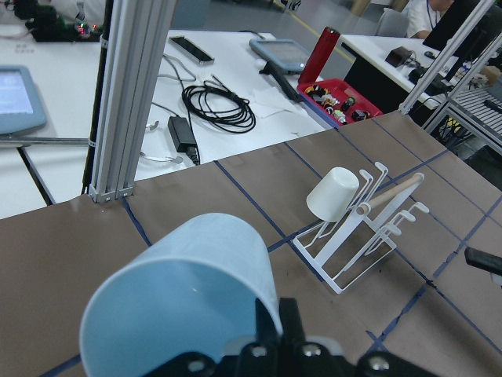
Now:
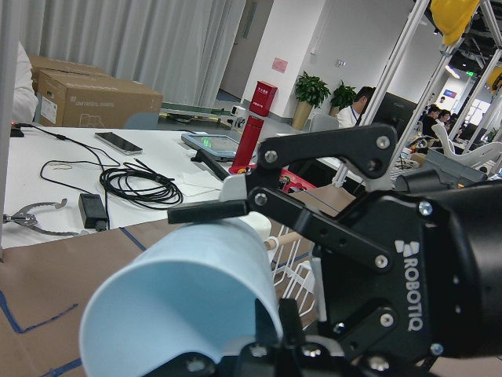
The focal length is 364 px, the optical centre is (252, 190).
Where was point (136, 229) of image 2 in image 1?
[229, 164]
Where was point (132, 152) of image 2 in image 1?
[205, 63]
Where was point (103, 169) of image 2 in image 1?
[183, 84]
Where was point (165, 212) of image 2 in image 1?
[241, 136]
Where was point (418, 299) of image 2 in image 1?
out of view
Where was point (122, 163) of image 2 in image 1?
[200, 79]
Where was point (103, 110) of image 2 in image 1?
out of view
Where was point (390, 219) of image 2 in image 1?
moved
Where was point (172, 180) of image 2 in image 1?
[246, 100]
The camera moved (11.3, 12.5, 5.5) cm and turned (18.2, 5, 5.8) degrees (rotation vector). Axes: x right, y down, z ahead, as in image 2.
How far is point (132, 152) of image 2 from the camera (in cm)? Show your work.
In image 1: (205, 63)
Lens distortion: small
With the camera's turn undone = (205, 63) rotated by (-18.2, -5, -5.8) degrees = (169, 189)
Disparity in x = 169 - 132 = 37 px
Pixels from centre = 169 - 252 = -83 px
Depth = (focal length · move right - pixels from centre · move ahead) / disparity = (364 · 11.3 - (-83) · 5.5) / 37 = (4113.2 - (-456.5)) / 37 = 4569.7 / 37 = 123.5 cm
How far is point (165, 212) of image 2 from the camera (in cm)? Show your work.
In image 1: (241, 136)
Lens distortion: small
With the camera's turn undone = (241, 136) rotated by (-18.2, -5, -5.8) degrees = (209, 256)
Disparity in x = 209 - 165 = 44 px
Pixels from centre = 209 - 252 = -43 px
Depth = (focal length · move right - pixels from centre · move ahead) / disparity = (364 · 11.3 - (-43) · 5.5) / 44 = (4113.2 - (-236.5)) / 44 = 4349.7 / 44 = 98.9 cm
